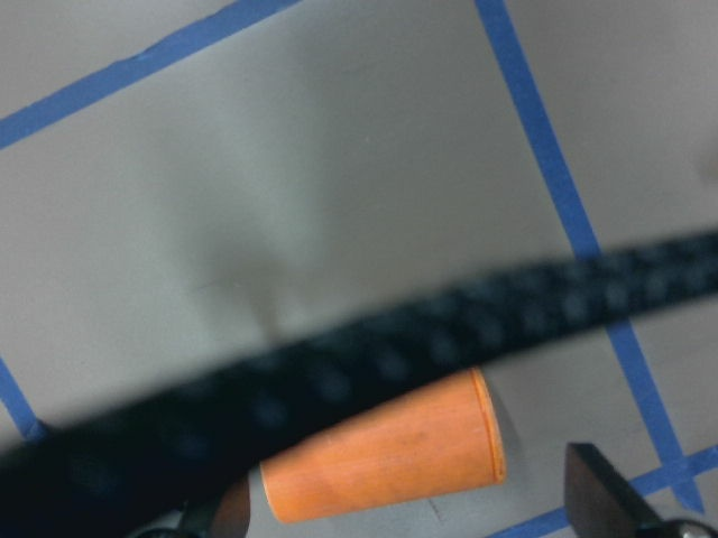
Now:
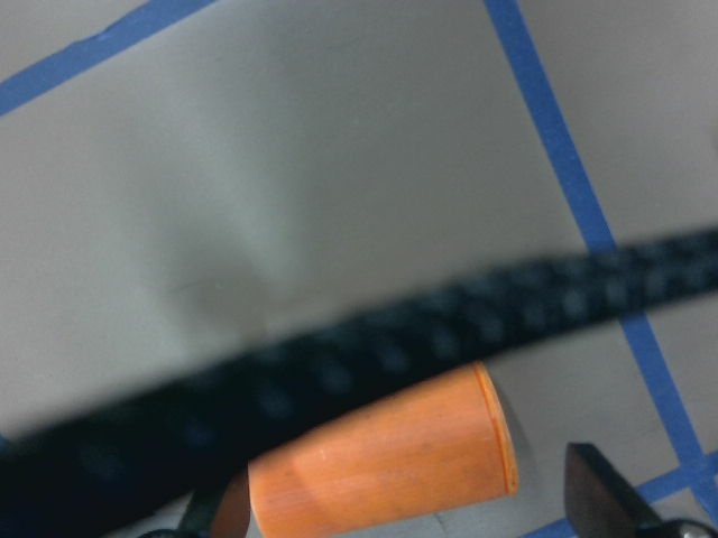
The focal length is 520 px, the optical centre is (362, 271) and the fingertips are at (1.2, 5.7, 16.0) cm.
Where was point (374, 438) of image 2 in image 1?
[376, 426]
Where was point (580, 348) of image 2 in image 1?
[570, 352]
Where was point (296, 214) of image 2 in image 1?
[311, 221]
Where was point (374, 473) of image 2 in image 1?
[374, 458]
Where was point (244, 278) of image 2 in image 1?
[262, 278]
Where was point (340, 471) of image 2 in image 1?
[344, 454]
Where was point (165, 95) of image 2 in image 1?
[196, 111]
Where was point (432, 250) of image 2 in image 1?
[432, 257]
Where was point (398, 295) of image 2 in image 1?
[398, 299]
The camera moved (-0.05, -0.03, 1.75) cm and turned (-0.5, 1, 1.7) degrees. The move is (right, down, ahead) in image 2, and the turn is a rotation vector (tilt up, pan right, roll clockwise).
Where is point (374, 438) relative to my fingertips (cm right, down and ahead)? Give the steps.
Match in image 1: (376, 426)
Lens distortion: small
Without the rotation = (376, 426) rotated by (0.5, -1, -1.7) degrees = (371, 421)
Shift in y = 421 - 438 = -17 px
Pixels from centre = 421 - 271 = 150 px
Depth = (focal length * move down - pixels from centre * move ahead) / shift = (520 * (-0.03) - 150 * 1.75) / (-17) = (-15.6 - 262.5) / (-17) = -278.1 / (-17) = 16.4 cm
Right of the camera = (x - centre x) * depth / focal length = (374 - 362) * 16.4 / 520 = 0.4 cm
Down from the camera = (y - centre y) * depth / focal length = (438 - 271) * 16.4 / 520 = 5.3 cm
From the fingertips = (right, down, depth) - fingertips = (0.4, 5.3, 16.4) - (1.2, 5.7, 16.0) = (-0.8, -0.4, 0.4) cm
Would the fingertips close on that exact spot? yes
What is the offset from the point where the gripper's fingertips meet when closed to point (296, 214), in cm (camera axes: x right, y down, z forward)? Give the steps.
Match in image 1: (311, 221)
Lens distortion: small
Without the rotation = (311, 221) rotated by (0.5, -1, -1.7) degrees = (300, 218)
Shift in x = 300 - 296 = 4 px, too small to triangulate
Depth by eye ~ 18.8 cm
Right of the camera = (x - centre x) * depth / focal length = (296 - 362) * 18.8 / 520 = -2.4 cm
Down from the camera = (y - centre y) * depth / focal length = (214 - 271) * 18.8 / 520 = -2.1 cm
From the fingertips = (right, down, depth) - fingertips = (-2.4, -2.1, 18.8) - (1.2, 5.7, 16.0) = (-3.6, -7.8, 2.8) cm
Would the fingertips close on that exact spot? no
